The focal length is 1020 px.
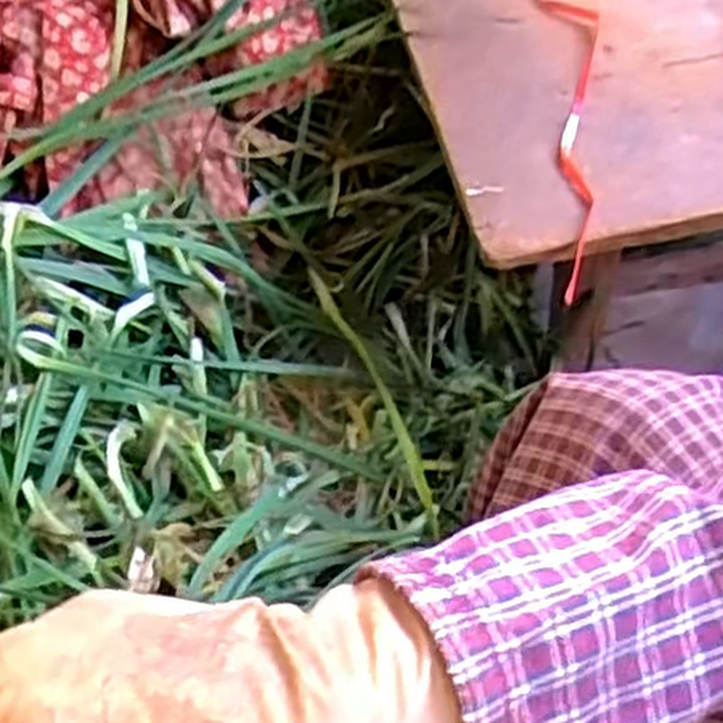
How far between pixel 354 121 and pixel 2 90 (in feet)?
0.74

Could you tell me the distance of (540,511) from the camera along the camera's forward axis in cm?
26.3

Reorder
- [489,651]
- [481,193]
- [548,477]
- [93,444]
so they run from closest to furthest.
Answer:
1. [489,651]
2. [548,477]
3. [481,193]
4. [93,444]

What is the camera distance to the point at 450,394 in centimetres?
74.7

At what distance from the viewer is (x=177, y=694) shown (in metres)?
0.20

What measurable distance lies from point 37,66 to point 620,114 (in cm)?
36.7

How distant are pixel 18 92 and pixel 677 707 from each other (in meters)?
0.61

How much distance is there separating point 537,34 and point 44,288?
0.33 m

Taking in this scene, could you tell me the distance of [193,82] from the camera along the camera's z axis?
71.5 centimetres

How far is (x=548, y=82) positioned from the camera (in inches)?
24.40

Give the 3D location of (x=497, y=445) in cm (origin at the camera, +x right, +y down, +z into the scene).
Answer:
(7.0, 4.4, 52.0)

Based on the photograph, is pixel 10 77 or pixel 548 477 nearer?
pixel 548 477

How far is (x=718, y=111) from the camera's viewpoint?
0.60 m

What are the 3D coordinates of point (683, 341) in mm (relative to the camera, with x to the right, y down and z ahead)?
(309, -18, 966)

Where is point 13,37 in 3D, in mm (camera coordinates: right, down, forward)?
(-212, -194, 709)

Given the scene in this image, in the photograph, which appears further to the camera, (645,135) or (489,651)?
(645,135)

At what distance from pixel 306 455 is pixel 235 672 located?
41.0cm

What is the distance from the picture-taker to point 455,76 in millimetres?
630

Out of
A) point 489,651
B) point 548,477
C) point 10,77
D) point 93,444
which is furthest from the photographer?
point 10,77

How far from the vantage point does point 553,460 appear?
426mm

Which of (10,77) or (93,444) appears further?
(10,77)

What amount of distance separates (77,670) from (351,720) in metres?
0.06

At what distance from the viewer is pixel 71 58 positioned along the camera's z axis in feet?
2.34
